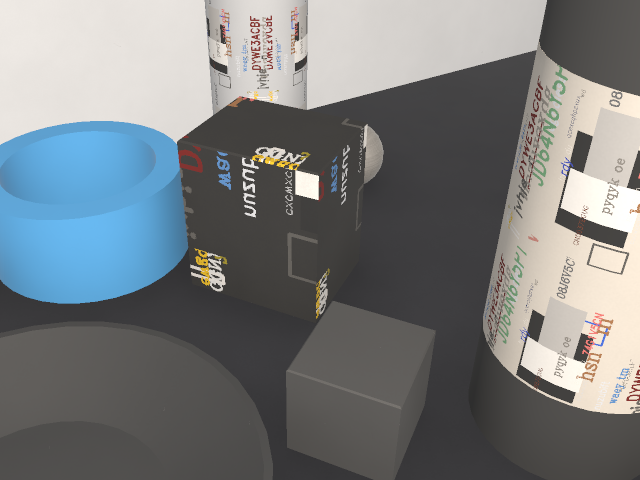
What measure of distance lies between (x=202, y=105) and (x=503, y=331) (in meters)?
0.40

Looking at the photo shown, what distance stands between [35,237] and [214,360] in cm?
10.9

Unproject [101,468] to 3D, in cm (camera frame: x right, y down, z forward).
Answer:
(-8.0, 8.3, 25.5)

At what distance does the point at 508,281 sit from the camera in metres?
0.24

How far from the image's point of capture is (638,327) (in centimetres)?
21.2

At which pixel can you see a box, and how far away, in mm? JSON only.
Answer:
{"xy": [274, 204], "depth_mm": 299}

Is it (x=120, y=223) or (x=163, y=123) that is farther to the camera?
(x=163, y=123)

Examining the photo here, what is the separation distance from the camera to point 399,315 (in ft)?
1.09

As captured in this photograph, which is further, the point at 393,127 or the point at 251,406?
the point at 393,127

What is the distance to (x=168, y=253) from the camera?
0.35 meters

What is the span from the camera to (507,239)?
0.774 ft

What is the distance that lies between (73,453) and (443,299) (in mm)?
182

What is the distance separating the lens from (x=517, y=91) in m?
0.56

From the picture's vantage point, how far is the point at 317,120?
1.058 ft

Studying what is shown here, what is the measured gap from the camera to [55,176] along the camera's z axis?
387 millimetres

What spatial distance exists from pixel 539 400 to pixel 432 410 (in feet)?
0.18

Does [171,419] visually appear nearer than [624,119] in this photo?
No

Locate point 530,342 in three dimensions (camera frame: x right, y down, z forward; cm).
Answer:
(7.1, 3.5, 23.5)
